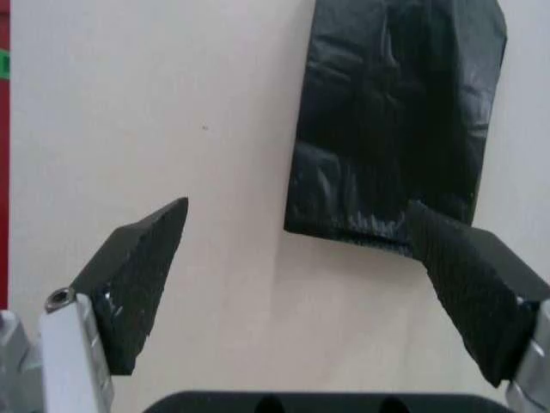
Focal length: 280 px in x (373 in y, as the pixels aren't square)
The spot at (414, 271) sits 50.4 centimeters from the camera.
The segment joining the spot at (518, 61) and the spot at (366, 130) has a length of 29.4 centimeters.
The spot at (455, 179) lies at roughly 43.5 centimeters from the camera.
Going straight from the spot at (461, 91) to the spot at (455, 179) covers 9.9 centimeters.
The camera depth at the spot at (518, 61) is 46.3 centimeters.
